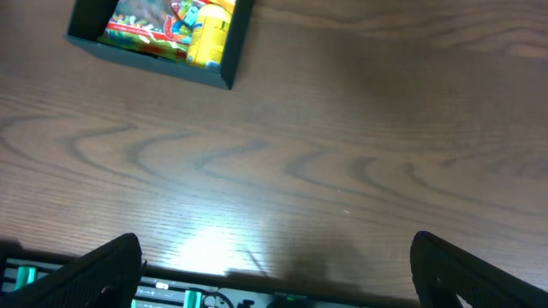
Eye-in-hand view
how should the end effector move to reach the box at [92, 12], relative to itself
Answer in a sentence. For the tool tip to get to the box, move it 248 mm to the left, 90 mm up and 349 mm forward.
